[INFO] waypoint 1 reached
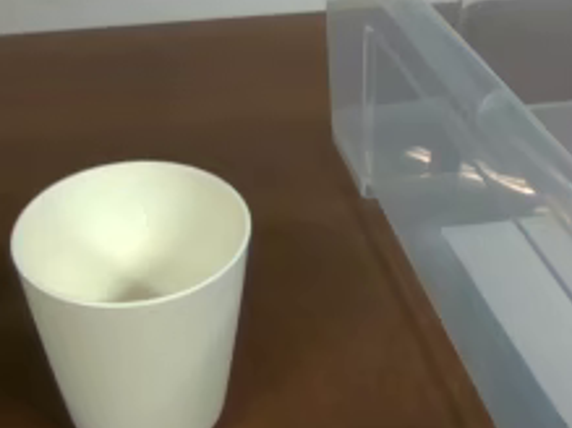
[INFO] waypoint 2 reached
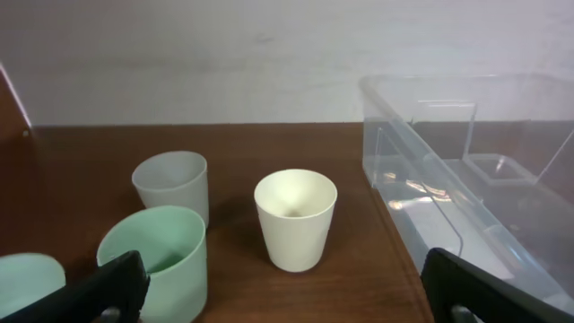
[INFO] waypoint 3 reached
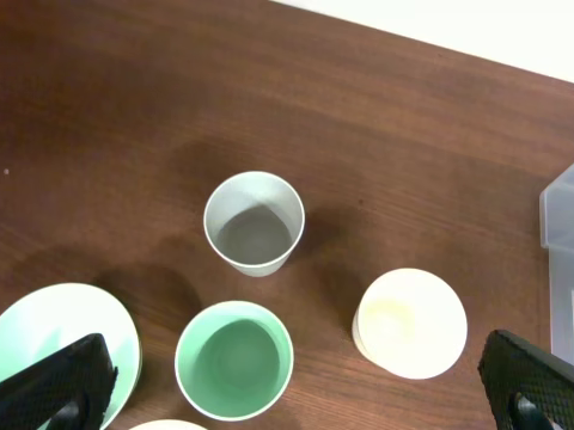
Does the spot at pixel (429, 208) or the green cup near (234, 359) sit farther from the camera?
the spot at pixel (429, 208)

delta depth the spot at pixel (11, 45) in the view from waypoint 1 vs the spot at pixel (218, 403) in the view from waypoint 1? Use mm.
277mm

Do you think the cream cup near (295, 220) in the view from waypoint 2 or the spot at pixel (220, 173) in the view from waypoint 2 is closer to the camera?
the cream cup near (295, 220) in the view from waypoint 2

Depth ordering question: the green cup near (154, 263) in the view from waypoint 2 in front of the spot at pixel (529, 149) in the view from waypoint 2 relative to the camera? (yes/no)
yes

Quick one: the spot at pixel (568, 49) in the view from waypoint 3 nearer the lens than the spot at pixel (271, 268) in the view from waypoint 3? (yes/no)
no

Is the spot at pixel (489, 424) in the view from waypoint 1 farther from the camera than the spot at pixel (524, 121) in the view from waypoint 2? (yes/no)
no

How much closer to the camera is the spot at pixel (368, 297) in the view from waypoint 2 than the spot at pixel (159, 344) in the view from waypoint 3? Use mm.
70mm

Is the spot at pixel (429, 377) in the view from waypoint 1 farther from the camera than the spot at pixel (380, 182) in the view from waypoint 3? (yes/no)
no

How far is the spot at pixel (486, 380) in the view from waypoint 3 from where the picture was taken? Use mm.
93mm

